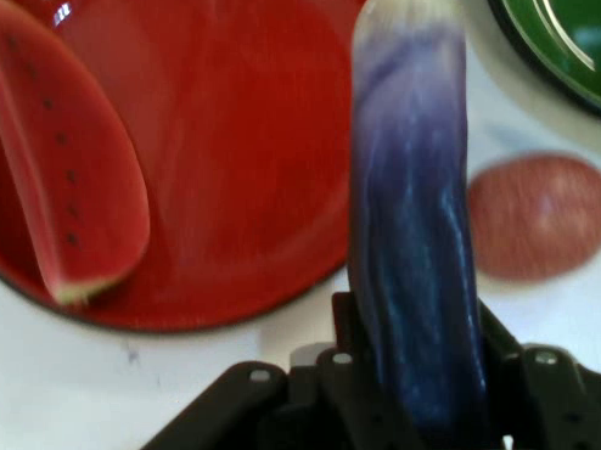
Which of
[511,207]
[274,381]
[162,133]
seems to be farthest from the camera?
[162,133]

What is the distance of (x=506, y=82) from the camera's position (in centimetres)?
37.8

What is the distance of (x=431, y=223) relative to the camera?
14.7 centimetres

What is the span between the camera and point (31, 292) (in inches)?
12.87

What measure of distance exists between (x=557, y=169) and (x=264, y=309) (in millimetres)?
138

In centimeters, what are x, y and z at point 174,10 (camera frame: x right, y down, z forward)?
(-6.8, -11.7, 39.6)

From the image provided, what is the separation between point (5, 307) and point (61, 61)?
125mm

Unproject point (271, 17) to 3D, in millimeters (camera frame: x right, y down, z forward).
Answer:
(-15, -111, 392)

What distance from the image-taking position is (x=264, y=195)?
36.6 centimetres

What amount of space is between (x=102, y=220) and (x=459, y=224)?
0.198m

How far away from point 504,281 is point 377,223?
21.6cm

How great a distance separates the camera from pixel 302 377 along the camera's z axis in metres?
0.141

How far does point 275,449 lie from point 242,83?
0.908 feet

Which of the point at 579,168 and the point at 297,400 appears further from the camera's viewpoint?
the point at 579,168

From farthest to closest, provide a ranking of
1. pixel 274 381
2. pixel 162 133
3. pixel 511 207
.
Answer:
pixel 162 133 → pixel 511 207 → pixel 274 381

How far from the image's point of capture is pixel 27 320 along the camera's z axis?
0.361 metres

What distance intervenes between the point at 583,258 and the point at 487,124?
0.300 feet

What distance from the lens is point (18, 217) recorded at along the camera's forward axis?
14.01 inches

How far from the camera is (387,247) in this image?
0.149 meters

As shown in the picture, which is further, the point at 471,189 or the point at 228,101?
the point at 228,101

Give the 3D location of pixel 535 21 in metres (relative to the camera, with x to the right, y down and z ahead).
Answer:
(0.118, -0.103, 0.374)

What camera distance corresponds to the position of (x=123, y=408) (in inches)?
13.62
